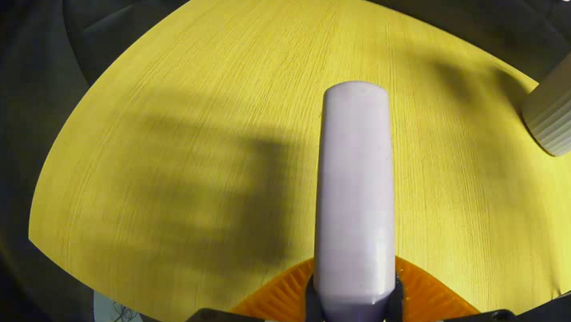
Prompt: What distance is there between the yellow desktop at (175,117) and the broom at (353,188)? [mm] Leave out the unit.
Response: 215

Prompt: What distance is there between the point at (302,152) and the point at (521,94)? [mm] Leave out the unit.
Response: 600

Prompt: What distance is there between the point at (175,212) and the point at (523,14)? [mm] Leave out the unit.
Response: 744

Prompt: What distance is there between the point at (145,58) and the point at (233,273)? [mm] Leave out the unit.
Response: 309

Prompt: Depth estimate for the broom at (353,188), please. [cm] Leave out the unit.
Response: 11.0

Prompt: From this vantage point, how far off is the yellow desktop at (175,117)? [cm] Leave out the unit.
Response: 25.1

